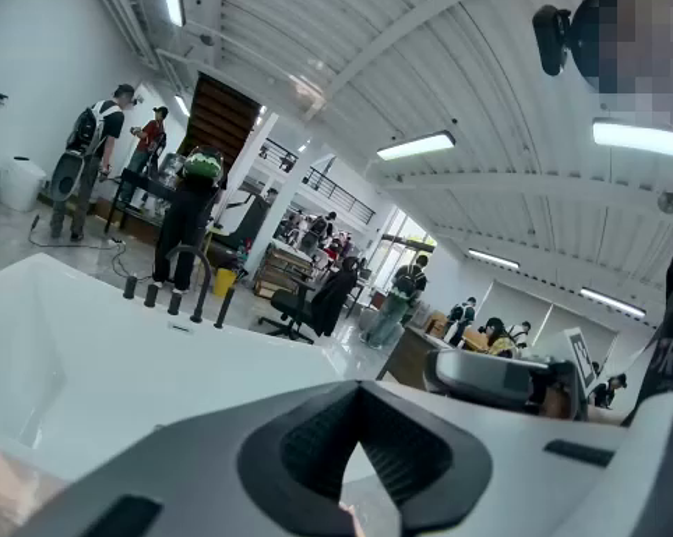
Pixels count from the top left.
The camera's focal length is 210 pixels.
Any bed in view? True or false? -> False
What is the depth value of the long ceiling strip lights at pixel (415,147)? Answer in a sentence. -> In this image, the depth of the long ceiling strip lights at pixel (415,147) is roughly 2.05 m.
